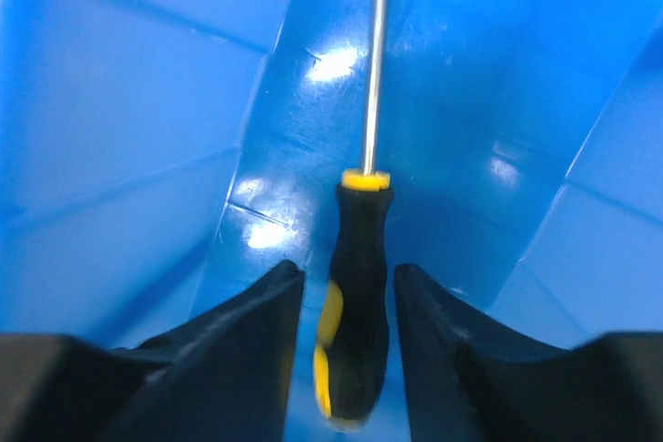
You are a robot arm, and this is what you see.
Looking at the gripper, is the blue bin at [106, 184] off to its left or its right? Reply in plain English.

Hmm, left.

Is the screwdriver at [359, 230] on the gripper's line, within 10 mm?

nope

